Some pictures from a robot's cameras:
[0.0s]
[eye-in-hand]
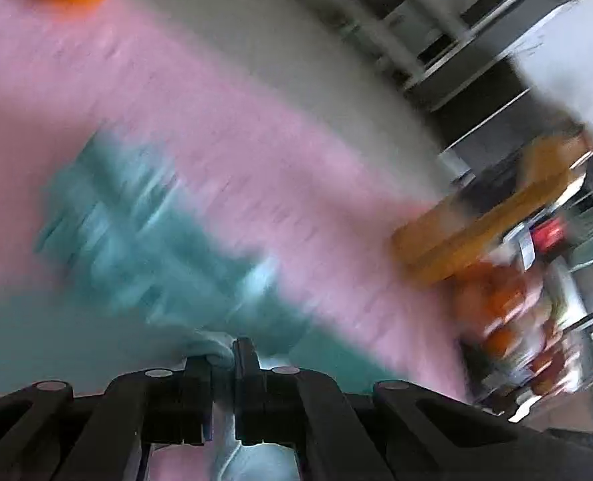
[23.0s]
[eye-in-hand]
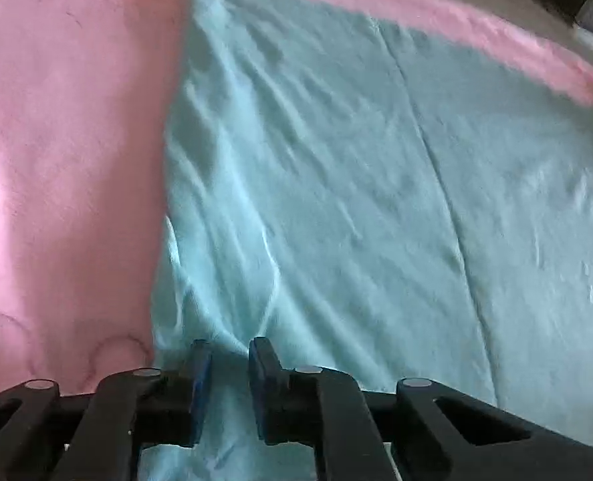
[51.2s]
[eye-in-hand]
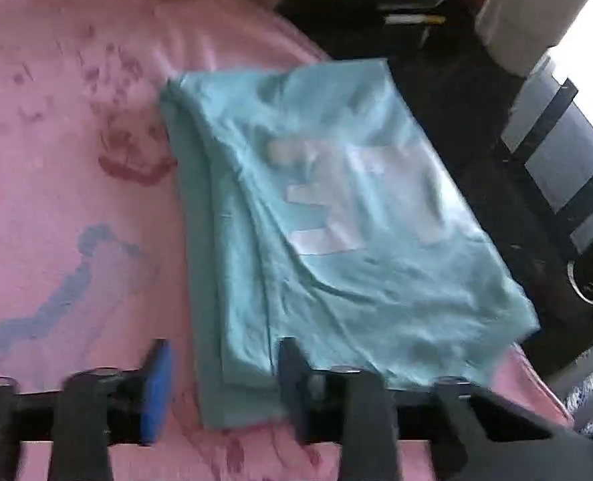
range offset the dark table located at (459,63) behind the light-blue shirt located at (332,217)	0.16 m
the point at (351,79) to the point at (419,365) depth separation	0.11 m
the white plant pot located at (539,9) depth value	0.41 m
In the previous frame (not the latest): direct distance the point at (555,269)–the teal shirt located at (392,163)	0.12 m
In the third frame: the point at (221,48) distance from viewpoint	0.40 m
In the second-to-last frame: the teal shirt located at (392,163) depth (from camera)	0.27 m
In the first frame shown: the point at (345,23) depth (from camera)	2.30 m
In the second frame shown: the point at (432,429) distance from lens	0.08 m
